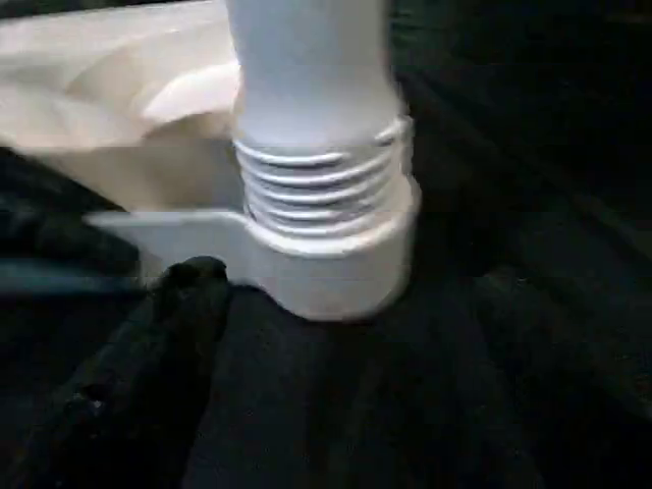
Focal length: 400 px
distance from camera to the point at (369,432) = 11cm.
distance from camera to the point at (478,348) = 13cm.
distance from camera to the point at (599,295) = 14cm.
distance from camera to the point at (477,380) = 12cm.
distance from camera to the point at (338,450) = 11cm.
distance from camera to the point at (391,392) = 12cm.
